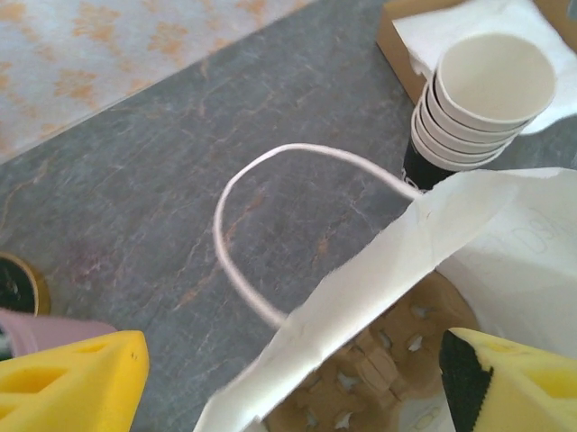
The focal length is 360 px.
Query: Along the gripper's axis, how far is the brown cup carrier ahead of the jaws?
A) 0.117 meters
B) 0.168 meters
Result: B) 0.168 meters
Query: Measure how far the bag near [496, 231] is from the gripper's fingertips.
A) 0.320 meters
B) 0.188 meters
Result: B) 0.188 meters
Query: Which way should the end effector shift to line up with the brown cup carrier, left or right?
A) right
B) left
Result: A) right
